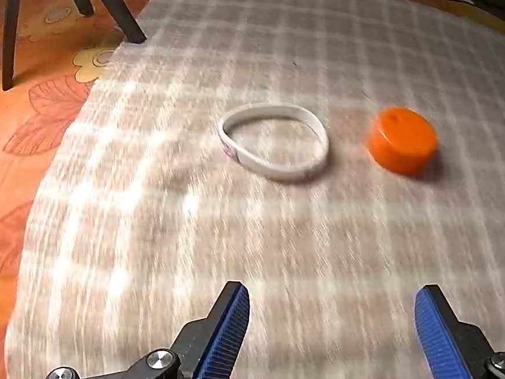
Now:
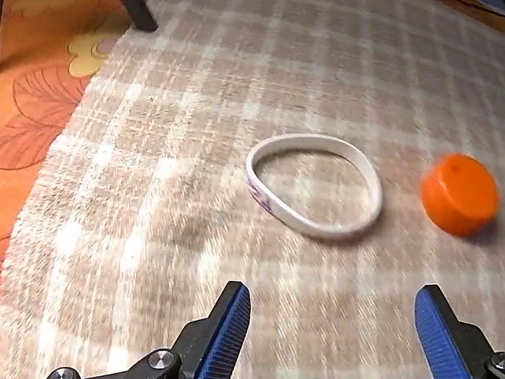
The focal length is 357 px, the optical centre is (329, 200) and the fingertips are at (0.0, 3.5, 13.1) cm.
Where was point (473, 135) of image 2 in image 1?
[418, 98]
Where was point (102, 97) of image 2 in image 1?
[105, 94]
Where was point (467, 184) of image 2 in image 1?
[405, 130]
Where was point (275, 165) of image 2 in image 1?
[243, 130]
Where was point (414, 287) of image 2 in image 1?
[364, 215]
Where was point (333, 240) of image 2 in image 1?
[290, 180]
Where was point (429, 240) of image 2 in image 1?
[375, 179]
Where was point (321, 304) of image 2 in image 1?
[281, 228]
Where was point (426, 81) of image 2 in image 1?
[375, 59]
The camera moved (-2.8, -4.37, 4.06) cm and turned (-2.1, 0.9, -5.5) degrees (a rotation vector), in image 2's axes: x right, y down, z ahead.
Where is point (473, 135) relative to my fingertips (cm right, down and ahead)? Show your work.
Same point in image 1: (418, 98)
Lens distortion: too large to triangulate
Estimated depth ≈ 26.1 cm
Right of the camera ≈ 11.3 cm
Down from the camera ≈ -5.2 cm
Offset = (right, down, depth) − fingertips = (11.3, -5.2, 26.1) − (0.0, 3.5, 13.1) = (11.3, -8.7, 13.0) cm
Would closing now pinch that exact spot? no
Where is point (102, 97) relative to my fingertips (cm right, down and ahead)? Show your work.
Same point in image 1: (105, 94)
Lens distortion: too large to triangulate
Estimated depth ≈ 18.0 cm
Right of the camera ≈ -13.9 cm
Down from the camera ≈ -6.3 cm
Offset = (right, down, depth) − fingertips = (-13.9, -6.3, 18.0) − (0.0, 3.5, 13.1) = (-13.9, -9.8, 4.9) cm
Would closing now pinch that exact spot? no
